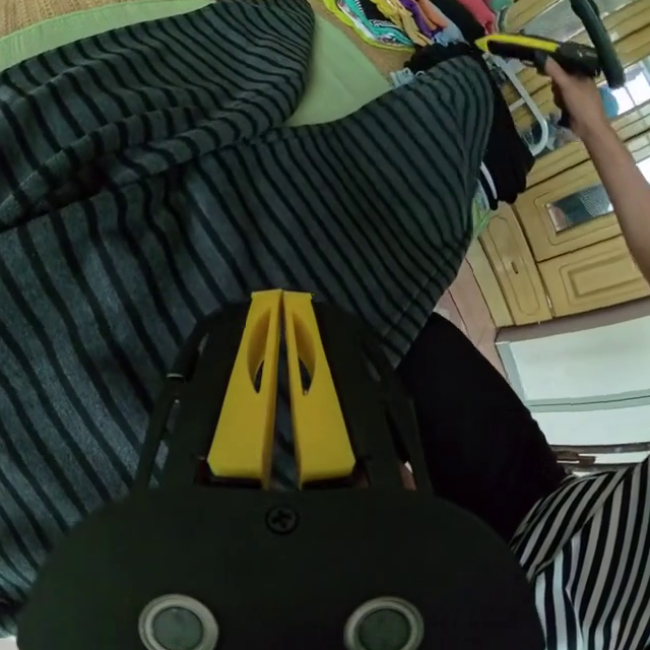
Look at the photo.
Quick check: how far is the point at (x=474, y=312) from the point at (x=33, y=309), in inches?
About 77.7 inches, straight-line.
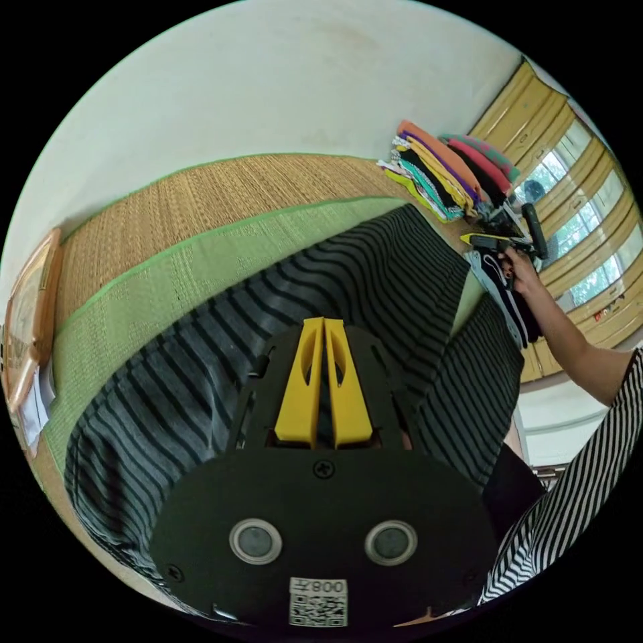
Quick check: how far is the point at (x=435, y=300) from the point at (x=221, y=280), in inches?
About 15.4 inches, straight-line.
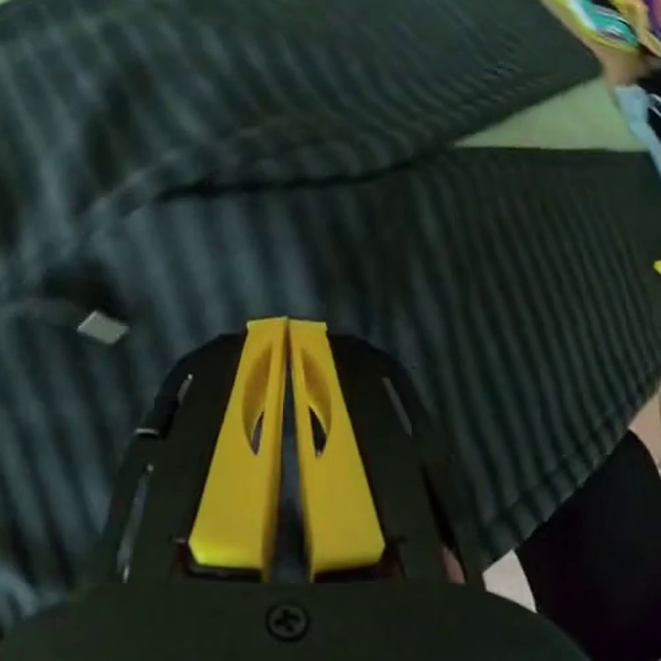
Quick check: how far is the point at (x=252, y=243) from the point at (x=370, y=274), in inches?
About 2.4 inches, straight-line.
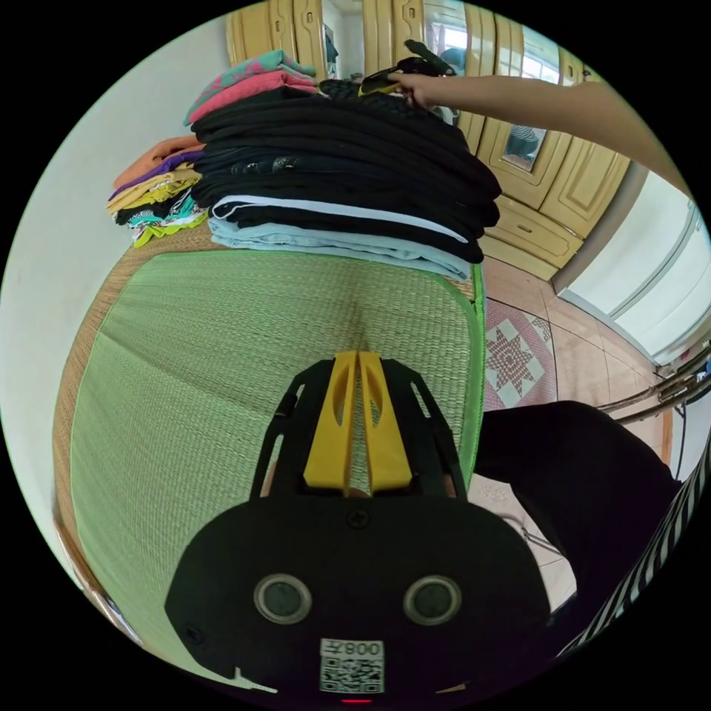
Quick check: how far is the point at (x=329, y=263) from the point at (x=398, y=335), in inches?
About 3.9 inches, straight-line.
